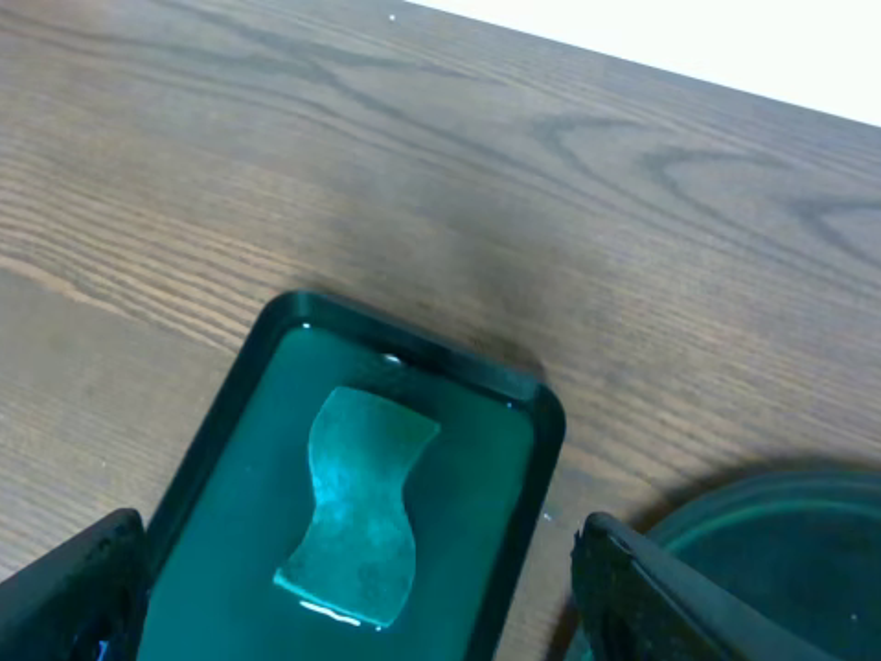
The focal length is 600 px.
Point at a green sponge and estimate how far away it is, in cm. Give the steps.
Position in the image: (361, 496)
Edges: (334, 618), (387, 398)
Size in the image = sqrt((387 - 334)^2 + (618 - 398)^2) = 226 px
Real size: about 12.0 cm
Depth = focal length * real size / size in the image = 600 * 12.0 / 226 = 31.9 cm
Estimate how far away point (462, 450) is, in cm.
36.3
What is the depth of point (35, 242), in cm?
42.5
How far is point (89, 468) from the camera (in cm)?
36.3
